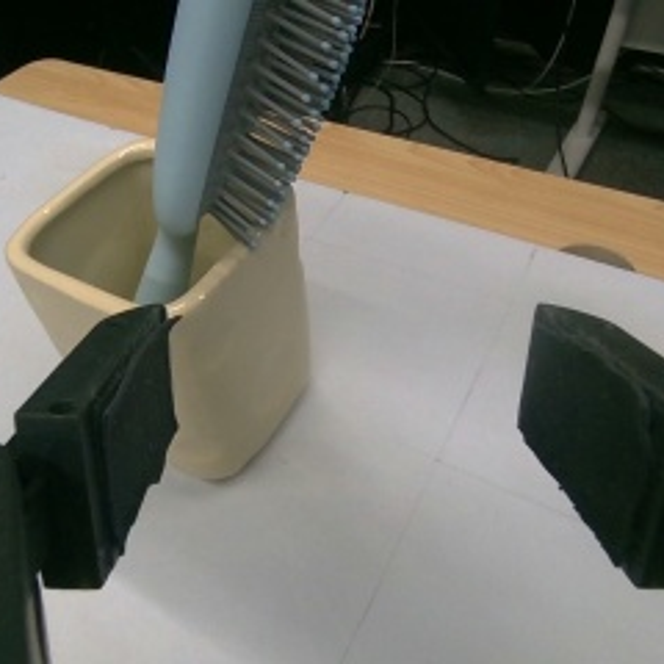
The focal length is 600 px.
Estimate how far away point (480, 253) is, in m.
0.335
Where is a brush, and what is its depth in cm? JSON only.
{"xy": [258, 56], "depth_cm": 14.4}
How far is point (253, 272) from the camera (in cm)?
19.5
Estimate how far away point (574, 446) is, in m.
0.089
